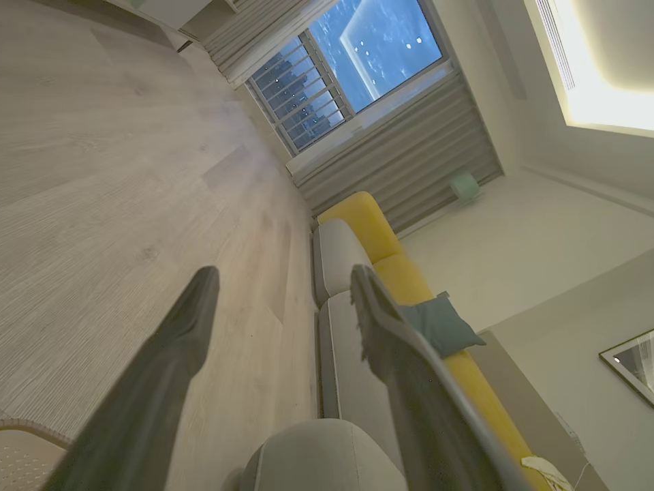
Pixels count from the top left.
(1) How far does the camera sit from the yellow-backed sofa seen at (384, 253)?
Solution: I'd say 3.13 metres.
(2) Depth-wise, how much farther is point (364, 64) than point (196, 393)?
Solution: Estimated 2.71 metres.
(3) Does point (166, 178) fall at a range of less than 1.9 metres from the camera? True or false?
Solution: True.
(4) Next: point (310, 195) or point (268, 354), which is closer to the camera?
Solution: It looks like point (268, 354) is nearer.
